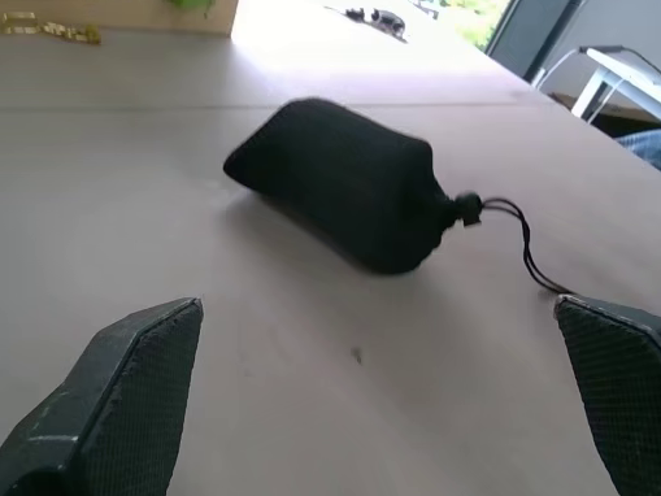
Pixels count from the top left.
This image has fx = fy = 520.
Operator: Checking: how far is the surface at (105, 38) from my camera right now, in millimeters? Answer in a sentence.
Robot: From the lens, the surface at (105, 38) is about 366 mm away.
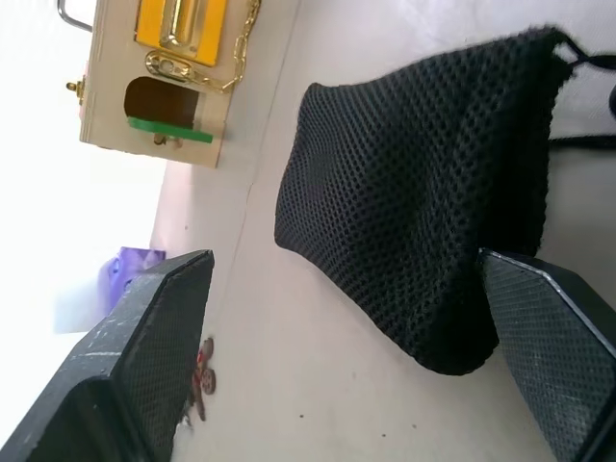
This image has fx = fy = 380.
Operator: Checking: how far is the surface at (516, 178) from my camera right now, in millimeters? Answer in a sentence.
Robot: From the lens, the surface at (516, 178) is about 96 mm away.
